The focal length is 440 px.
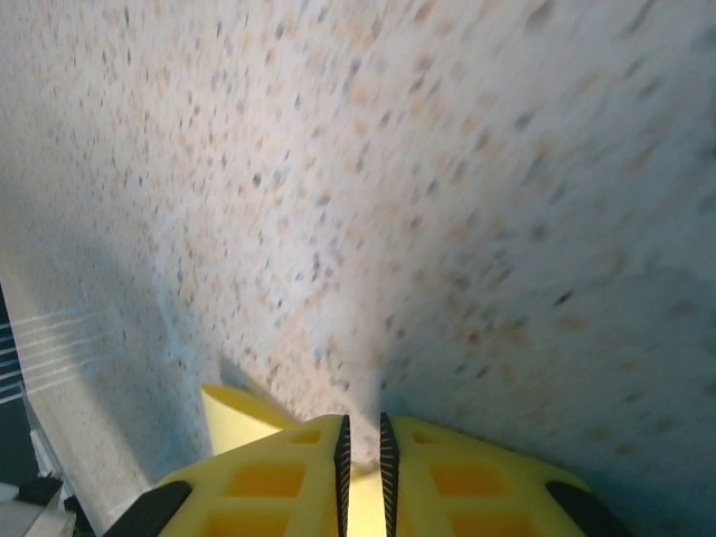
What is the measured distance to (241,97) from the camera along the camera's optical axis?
0.346 ft

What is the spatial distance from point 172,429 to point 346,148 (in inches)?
6.56

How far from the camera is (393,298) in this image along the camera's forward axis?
0.282ft

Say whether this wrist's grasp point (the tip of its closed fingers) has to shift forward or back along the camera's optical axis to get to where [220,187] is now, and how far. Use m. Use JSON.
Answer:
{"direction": "forward", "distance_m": 0.028}

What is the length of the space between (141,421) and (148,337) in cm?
6.6

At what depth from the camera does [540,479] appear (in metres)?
0.063

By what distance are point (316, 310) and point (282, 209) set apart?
0.083 feet

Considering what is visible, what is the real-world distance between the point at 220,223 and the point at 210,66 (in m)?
0.041

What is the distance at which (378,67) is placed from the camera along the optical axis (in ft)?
0.250

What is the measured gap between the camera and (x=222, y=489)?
0.062 metres

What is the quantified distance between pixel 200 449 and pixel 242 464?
4.90 inches

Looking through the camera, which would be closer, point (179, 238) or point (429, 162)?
point (429, 162)

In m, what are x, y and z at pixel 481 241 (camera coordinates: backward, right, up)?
(-0.070, 0.020, 0.005)

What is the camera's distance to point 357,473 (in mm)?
108

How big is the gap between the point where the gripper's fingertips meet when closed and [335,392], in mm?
16

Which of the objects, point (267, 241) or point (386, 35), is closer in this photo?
point (386, 35)

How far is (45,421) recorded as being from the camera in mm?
506

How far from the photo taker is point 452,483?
7.0cm

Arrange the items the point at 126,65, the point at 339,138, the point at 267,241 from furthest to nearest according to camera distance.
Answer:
the point at 126,65 → the point at 267,241 → the point at 339,138

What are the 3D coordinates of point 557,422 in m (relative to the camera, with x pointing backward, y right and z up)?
(-0.068, 0.031, -0.023)

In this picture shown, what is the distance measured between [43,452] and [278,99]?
0.671m

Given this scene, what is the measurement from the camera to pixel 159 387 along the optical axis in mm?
195

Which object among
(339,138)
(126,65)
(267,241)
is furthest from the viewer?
(126,65)

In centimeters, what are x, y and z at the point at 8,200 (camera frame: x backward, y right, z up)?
(-35.3, -28.6, 5.9)

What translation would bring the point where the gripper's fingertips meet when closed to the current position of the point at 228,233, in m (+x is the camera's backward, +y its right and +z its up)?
(-0.030, -0.038, 0.046)

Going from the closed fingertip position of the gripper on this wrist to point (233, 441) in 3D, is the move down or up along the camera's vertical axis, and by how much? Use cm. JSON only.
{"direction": "down", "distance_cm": 1.8}

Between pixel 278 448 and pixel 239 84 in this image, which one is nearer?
pixel 278 448
